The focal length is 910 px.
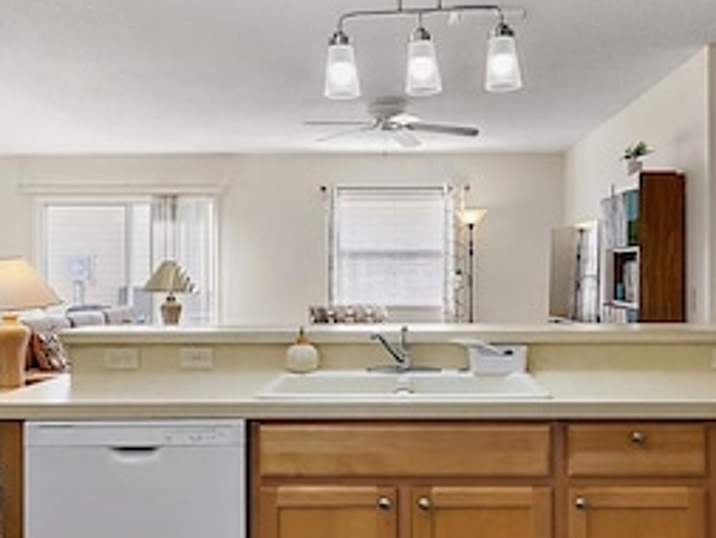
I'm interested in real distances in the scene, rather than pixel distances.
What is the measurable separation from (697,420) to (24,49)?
3728 mm

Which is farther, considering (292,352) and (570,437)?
(292,352)

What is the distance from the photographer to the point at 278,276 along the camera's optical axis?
888 centimetres

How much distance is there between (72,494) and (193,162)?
6.65m

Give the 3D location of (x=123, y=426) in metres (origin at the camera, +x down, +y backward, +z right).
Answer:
(0.42, -2.46, -0.62)

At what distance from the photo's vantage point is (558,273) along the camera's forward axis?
7848mm

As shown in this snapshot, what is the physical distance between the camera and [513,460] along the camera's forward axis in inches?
94.6

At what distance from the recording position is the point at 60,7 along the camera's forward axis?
3.86 metres

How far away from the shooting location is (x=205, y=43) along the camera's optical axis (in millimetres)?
4486

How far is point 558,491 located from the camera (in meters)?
2.40

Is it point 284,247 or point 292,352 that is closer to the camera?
point 292,352

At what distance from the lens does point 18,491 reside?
250 centimetres

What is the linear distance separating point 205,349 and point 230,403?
713 mm

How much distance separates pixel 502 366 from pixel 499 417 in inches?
20.7

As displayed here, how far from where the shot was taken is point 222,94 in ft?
18.9

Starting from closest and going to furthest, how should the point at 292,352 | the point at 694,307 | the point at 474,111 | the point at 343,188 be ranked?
the point at 292,352, the point at 694,307, the point at 474,111, the point at 343,188

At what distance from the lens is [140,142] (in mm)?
7947

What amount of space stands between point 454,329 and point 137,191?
6.34 m

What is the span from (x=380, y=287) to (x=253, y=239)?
133 cm

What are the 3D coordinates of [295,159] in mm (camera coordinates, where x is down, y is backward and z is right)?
(-1064, -8822, -593)

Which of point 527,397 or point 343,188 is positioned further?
point 343,188

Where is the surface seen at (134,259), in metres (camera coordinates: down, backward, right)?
(-0.10, -8.93, -2.16)

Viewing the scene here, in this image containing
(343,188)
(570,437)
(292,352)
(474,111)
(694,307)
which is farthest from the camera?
(343,188)
